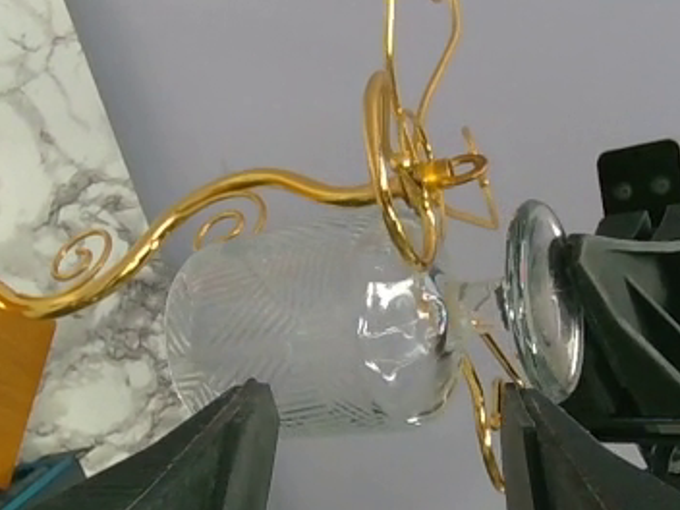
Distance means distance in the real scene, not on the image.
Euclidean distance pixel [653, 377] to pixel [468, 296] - 0.07 m.
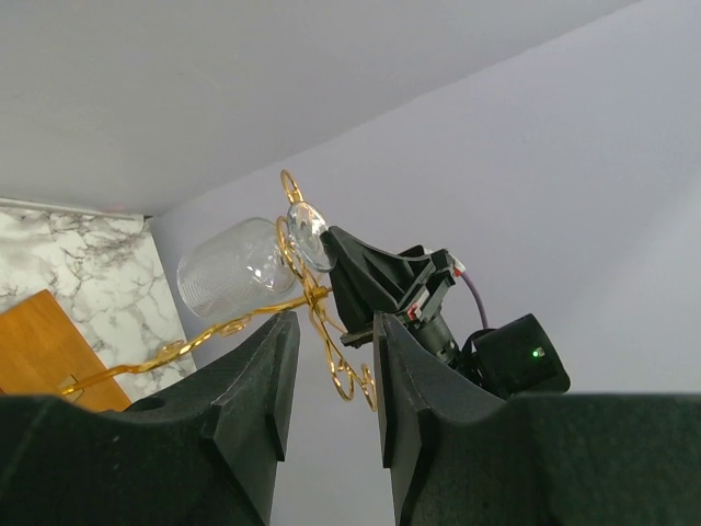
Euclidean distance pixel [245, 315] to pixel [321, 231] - 0.09 m.
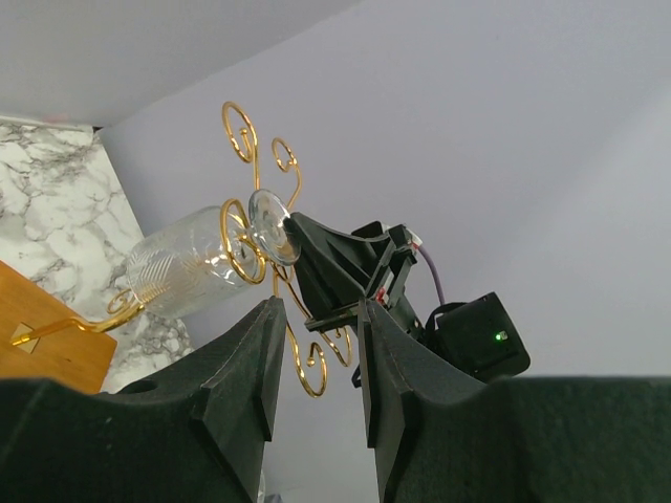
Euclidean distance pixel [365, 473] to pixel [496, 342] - 0.53 m.
